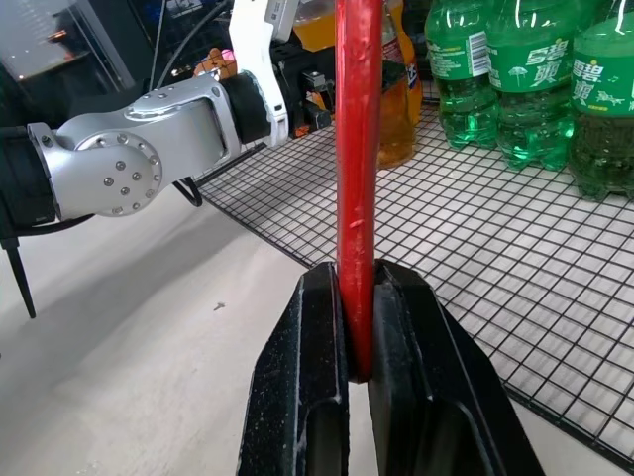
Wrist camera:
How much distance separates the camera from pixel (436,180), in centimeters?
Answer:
The depth is 31.4 centimeters.
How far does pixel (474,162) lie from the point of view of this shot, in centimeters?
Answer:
Its depth is about 31.9 centimeters.
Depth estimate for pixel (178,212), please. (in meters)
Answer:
Its depth is about 0.412 meters.
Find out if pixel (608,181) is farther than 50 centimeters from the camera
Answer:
no
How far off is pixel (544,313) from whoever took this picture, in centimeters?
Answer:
That's 19.7 centimeters.
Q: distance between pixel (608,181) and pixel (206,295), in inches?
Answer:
My estimate is 10.8 inches.
